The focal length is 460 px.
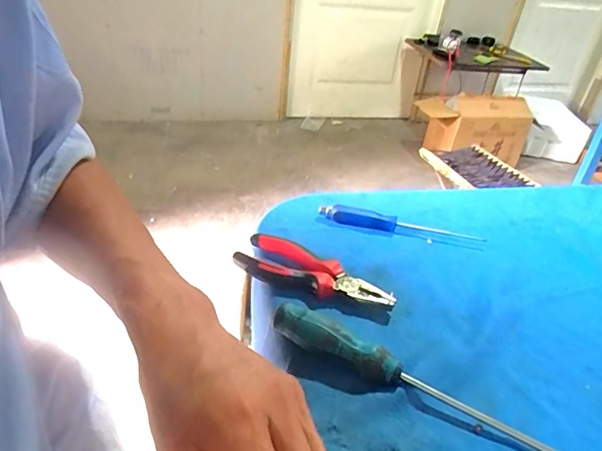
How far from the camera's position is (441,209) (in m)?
0.605

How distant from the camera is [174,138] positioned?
2.166 meters

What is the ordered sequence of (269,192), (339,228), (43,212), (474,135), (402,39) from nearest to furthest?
1. (43,212)
2. (339,228)
3. (269,192)
4. (474,135)
5. (402,39)

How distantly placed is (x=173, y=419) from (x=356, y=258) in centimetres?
28.6

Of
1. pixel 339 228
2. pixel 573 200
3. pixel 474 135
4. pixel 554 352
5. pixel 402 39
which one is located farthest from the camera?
pixel 402 39

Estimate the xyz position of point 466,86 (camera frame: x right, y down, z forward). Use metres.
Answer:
(0.911, -0.762, 2.534)

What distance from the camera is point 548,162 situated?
92.56 inches

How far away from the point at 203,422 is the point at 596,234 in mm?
551

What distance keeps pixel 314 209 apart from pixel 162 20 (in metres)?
1.856

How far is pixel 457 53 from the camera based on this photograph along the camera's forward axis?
215.4 cm

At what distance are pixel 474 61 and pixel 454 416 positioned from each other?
2177 mm

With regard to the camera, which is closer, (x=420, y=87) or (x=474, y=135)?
(x=474, y=135)

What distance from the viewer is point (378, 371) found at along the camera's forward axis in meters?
0.347

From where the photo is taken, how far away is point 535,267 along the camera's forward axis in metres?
0.503

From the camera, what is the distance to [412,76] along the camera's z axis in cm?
238.5

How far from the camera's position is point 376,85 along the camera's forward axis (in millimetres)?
2483

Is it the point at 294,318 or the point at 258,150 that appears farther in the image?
the point at 258,150

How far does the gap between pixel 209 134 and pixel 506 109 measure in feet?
4.471

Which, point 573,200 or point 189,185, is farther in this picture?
point 189,185

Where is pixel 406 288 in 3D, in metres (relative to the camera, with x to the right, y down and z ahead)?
(0.105, 0.063, 0.457)

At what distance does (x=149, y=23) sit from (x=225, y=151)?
66.2cm

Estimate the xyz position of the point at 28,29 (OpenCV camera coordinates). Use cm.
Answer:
(-15.4, -11.1, 26.1)

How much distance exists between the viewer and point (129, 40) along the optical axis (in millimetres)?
2089
